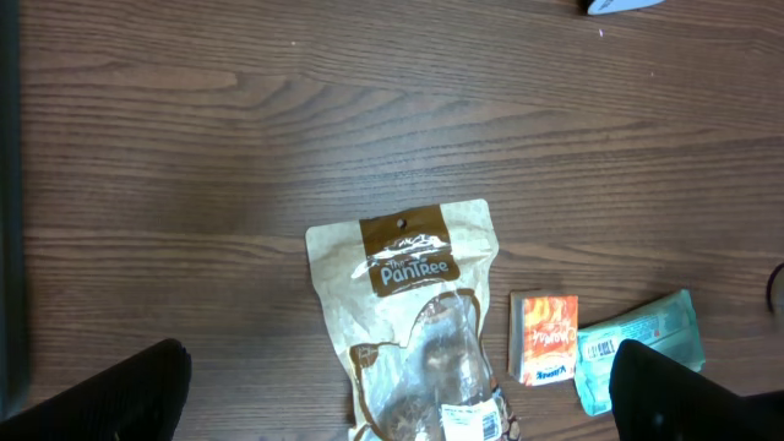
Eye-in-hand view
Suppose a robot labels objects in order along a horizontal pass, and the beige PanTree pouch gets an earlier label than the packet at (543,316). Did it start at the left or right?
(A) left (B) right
(A) left
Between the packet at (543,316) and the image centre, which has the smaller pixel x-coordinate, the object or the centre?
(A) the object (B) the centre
(B) the centre
